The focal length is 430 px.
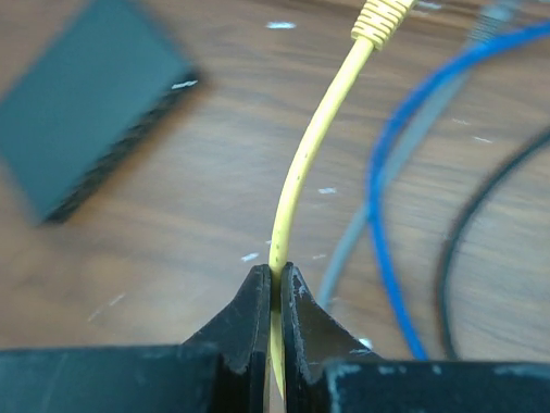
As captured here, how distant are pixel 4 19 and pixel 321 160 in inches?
12.17

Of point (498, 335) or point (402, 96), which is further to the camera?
point (402, 96)

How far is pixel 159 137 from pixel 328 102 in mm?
215

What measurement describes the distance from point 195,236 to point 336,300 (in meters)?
0.107

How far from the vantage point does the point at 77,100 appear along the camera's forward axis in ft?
1.024

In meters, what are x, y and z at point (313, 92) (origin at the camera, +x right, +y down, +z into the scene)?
(0.026, -0.076, 0.289)

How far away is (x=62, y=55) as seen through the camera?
320mm

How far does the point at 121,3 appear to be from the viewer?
1.017ft

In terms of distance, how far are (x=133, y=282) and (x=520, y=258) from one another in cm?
25.6

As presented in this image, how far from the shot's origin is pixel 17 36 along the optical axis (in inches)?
14.48

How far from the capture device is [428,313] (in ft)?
0.830

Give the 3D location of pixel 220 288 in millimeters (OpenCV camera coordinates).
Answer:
(-37, 56, 292)

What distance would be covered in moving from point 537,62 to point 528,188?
0.249 feet

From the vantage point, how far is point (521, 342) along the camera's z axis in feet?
0.779

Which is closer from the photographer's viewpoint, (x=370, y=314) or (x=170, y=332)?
(x=370, y=314)

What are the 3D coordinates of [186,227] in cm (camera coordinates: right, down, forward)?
(-6.3, 1.5, 30.4)

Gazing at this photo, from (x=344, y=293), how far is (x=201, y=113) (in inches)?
6.34

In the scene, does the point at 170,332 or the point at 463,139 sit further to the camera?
the point at 170,332

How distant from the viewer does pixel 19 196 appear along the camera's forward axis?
318 millimetres

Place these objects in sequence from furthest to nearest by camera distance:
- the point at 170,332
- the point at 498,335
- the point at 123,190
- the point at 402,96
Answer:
the point at 123,190 > the point at 170,332 > the point at 402,96 > the point at 498,335

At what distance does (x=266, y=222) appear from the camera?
288 millimetres

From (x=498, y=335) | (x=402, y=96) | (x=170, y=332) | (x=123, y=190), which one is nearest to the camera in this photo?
(x=498, y=335)

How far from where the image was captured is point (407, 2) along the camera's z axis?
120 millimetres
